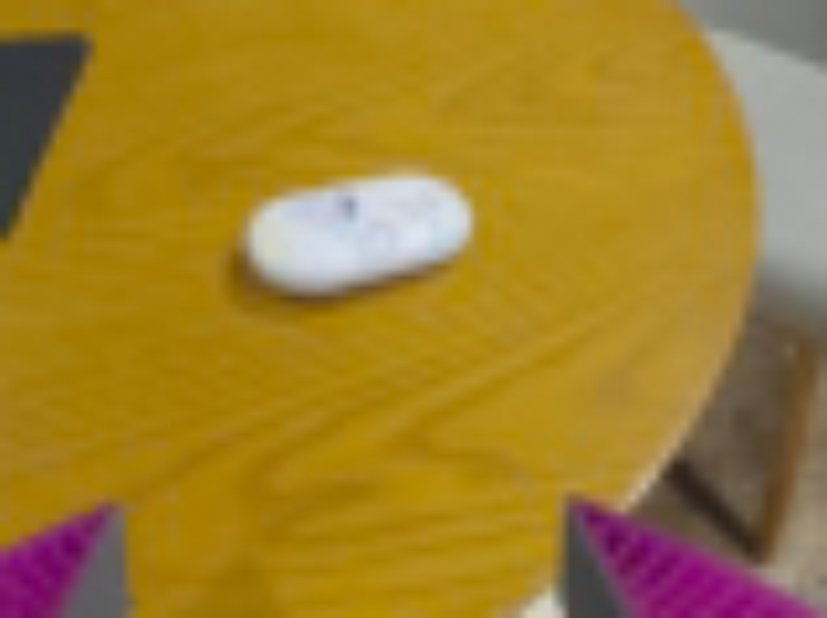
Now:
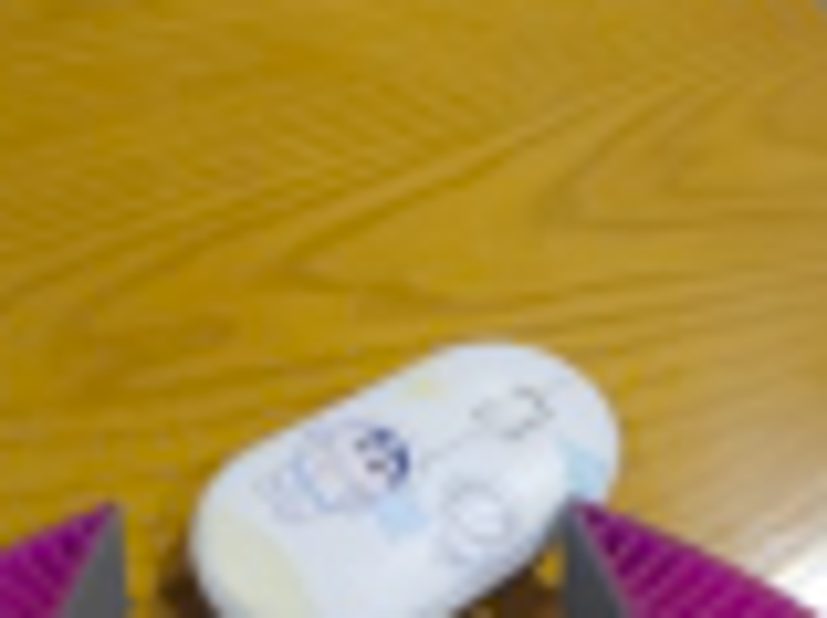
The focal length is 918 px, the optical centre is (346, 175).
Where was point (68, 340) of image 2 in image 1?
[180, 163]
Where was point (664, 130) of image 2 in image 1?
[528, 70]
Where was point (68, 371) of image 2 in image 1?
[180, 177]
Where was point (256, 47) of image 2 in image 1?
[290, 19]
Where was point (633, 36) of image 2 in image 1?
[525, 16]
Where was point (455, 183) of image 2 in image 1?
[396, 94]
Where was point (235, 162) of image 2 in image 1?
[274, 80]
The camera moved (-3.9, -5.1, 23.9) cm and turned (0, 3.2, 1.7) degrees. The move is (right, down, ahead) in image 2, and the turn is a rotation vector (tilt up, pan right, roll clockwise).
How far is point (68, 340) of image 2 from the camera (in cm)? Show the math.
Match in image 1: (180, 163)
Lens distortion: too large to triangulate
Estimated depth: about 25.7 cm
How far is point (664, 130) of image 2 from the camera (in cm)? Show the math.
Match in image 1: (528, 70)
Lens distortion: too large to triangulate
Estimated depth: about 32.6 cm
